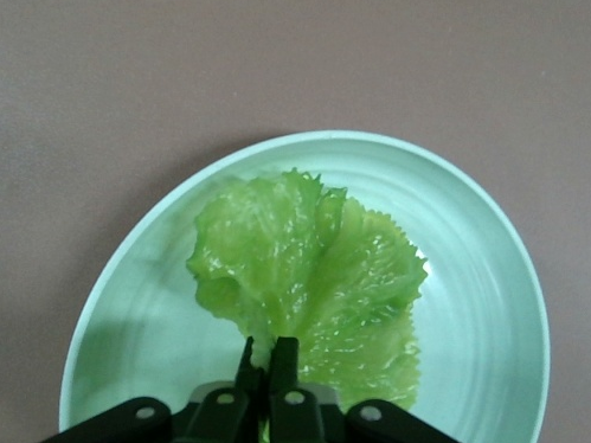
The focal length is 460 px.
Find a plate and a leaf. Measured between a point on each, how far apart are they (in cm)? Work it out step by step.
Plate: pixel (474, 263), depth ≈ 20.1 cm
Leaf: pixel (308, 273), depth ≈ 15.4 cm
Gap in the image plane ≈ 7.4 cm
Depth gap = 20.1 - 15.4 = 4.7 cm
Straight-line distance = sqrt(gap in the image plane^2 + depth gap^2) = sqrt(7.4^2 + 4.7^2) = 8.8 cm
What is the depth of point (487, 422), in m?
0.21
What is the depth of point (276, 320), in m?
0.15
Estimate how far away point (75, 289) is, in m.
0.17
